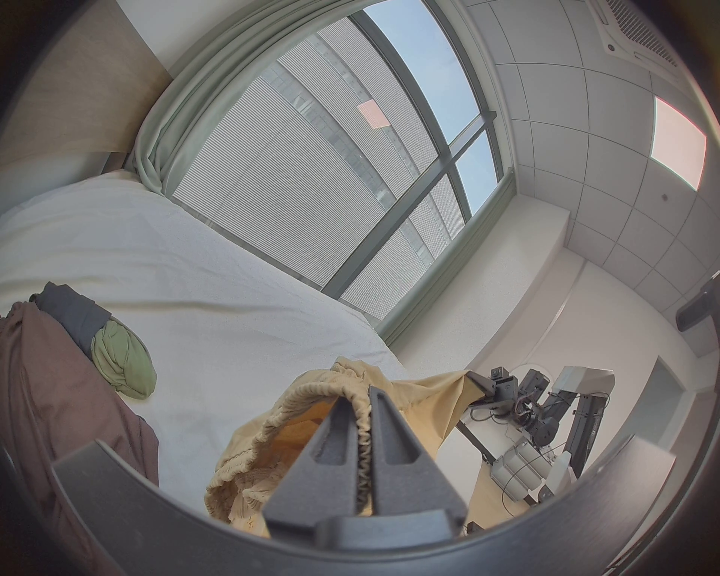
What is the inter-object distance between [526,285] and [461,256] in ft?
2.62

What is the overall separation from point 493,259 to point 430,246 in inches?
33.71

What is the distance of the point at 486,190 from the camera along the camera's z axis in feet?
6.64

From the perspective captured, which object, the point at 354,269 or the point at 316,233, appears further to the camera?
the point at 354,269

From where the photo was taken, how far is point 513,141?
1.50m

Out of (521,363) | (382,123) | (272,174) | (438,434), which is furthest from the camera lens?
(521,363)

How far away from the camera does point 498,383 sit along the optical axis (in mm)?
329

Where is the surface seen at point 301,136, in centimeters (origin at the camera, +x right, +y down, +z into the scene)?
(-34.4, -89.8, 94.3)

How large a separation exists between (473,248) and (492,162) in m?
1.15

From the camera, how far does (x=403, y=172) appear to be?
4.717 ft

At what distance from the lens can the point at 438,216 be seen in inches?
70.15

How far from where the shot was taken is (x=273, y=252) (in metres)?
1.25

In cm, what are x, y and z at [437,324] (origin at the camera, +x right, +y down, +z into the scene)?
(87.7, 41.1, 210.3)

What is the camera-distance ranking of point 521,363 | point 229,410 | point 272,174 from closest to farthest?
point 229,410 < point 272,174 < point 521,363

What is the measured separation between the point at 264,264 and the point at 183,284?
0.64m

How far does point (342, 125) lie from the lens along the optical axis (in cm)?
101.3

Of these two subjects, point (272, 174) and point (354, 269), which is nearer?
point (272, 174)

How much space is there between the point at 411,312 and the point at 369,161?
1.50m

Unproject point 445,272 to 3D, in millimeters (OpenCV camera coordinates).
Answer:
(938, -168, 2028)

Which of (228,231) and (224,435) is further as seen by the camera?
(228,231)

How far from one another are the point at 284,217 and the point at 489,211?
86.69 inches

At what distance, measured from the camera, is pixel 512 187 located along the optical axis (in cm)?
198.6

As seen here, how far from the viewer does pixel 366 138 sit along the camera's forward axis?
3.737ft
